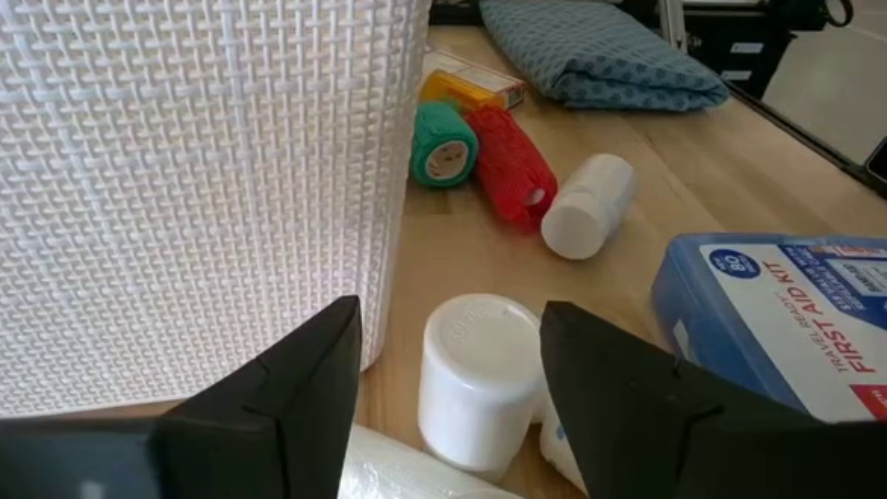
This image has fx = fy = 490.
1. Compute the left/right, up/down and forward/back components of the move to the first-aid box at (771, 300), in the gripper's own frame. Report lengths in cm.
right by 14.7cm, then down by 4.4cm, then forward by 9.1cm
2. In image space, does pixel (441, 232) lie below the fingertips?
no
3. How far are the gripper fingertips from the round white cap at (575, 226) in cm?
19.3cm
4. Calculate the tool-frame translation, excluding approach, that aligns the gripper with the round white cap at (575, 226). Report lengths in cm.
right by 8.6cm, then down by 3.7cm
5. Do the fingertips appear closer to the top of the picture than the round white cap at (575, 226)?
no
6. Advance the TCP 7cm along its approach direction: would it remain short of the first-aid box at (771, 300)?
yes
